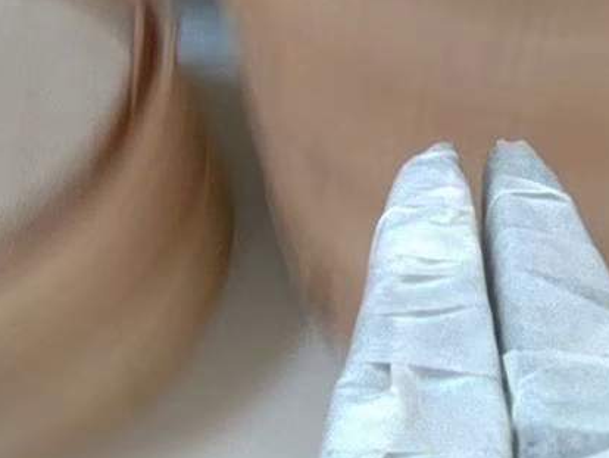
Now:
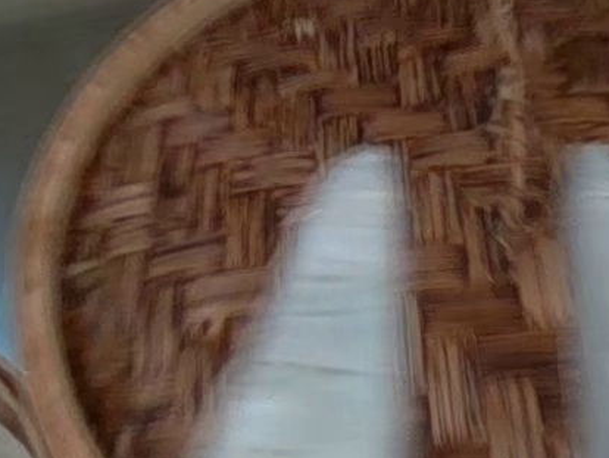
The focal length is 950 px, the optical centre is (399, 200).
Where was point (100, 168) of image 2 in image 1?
out of view
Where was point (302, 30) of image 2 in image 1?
out of view
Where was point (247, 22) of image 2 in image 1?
out of view
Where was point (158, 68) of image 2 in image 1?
out of view
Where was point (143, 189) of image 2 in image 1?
out of view
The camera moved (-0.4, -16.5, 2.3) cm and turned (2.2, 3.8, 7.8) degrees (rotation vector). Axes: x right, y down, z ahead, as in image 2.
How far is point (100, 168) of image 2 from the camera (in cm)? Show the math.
Same point in image 1: out of view, so can't triangulate
Depth by eye ≈ 28.8 cm
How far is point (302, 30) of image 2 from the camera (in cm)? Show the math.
Same point in image 1: out of view, so can't triangulate
Depth by eye ≈ 31.7 cm
